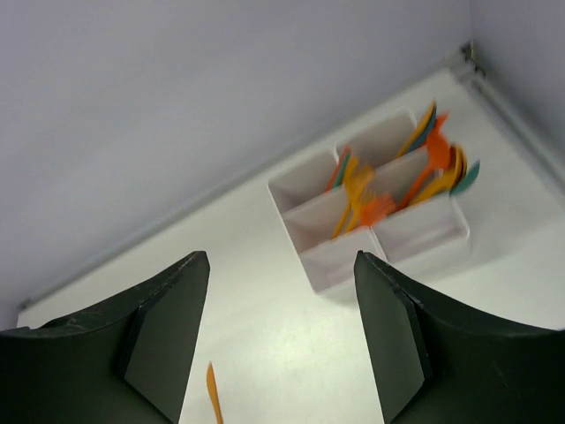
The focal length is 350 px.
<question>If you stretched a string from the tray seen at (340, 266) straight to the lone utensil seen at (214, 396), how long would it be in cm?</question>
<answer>Roughly 27.1 centimetres</answer>
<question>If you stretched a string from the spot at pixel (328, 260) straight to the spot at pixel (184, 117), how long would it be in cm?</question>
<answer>Roughly 31.8 centimetres</answer>
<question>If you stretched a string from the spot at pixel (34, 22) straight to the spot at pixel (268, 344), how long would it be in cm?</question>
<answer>Roughly 50.2 centimetres</answer>
